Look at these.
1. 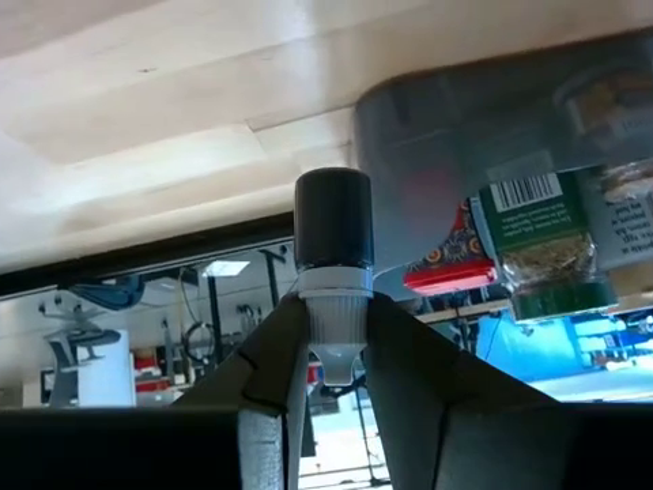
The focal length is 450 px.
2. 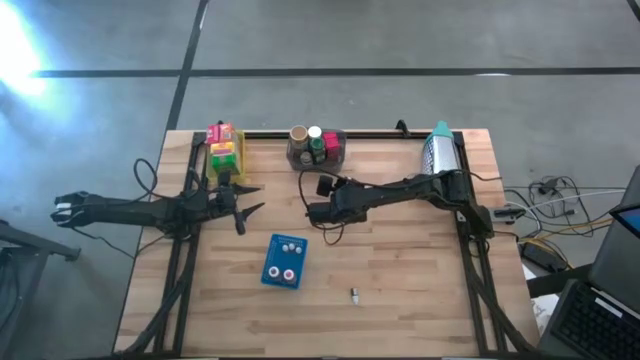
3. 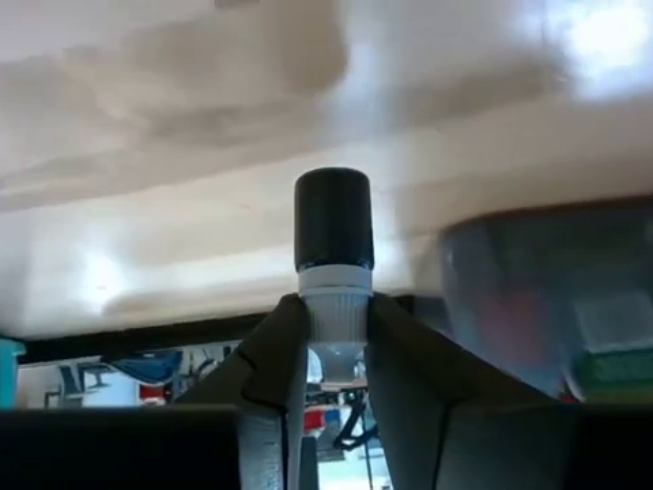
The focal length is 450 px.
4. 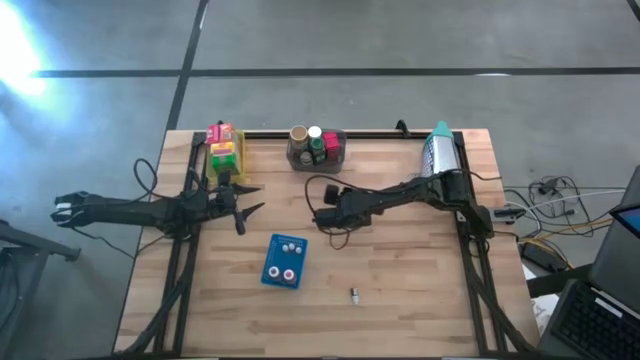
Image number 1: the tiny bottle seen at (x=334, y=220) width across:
17 mm
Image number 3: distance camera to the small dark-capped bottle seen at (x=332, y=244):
97 mm
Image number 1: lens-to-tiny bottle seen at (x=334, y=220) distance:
99 mm
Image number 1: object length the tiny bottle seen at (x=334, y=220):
50 mm
